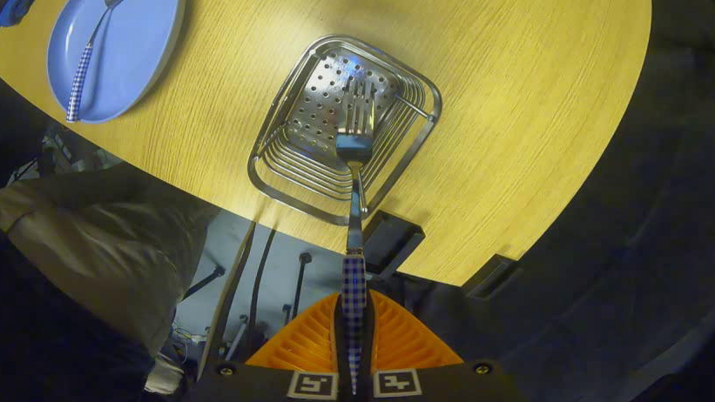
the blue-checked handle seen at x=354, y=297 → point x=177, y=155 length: 23.0 centimeters
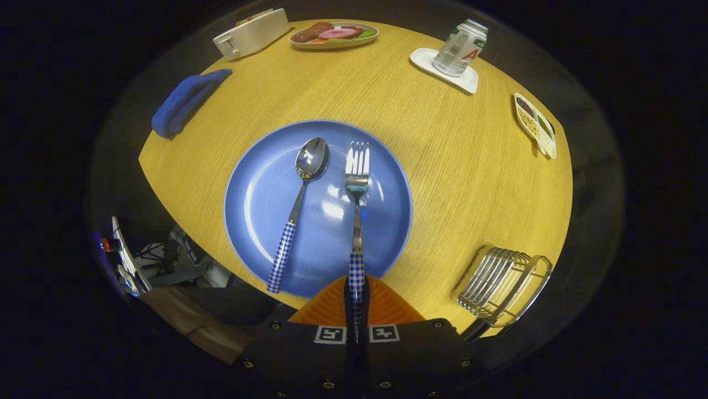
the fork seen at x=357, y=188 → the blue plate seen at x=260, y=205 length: 11.3 centimeters
